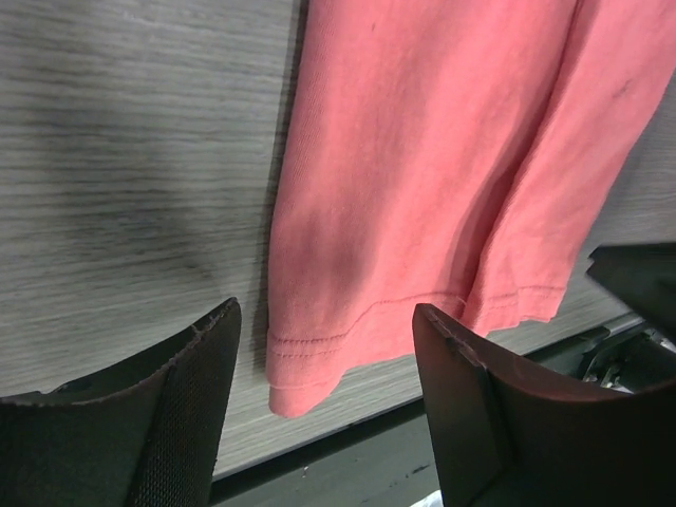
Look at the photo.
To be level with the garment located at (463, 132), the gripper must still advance 76mm.
